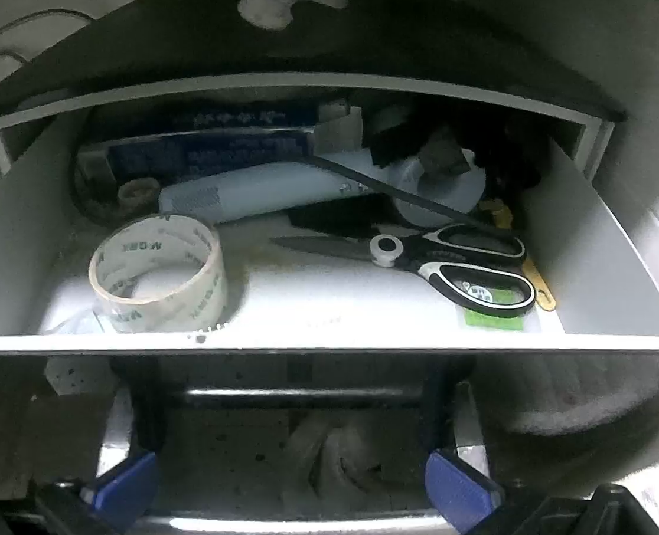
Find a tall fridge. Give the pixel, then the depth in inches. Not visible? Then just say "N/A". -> N/A
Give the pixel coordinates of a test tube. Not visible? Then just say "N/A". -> N/A
What's the z-distance of the pale blue tube @ [261, 191] from the camera? Not visible? Then just say "N/A". -> It's roughly 12.7 in from the lens.
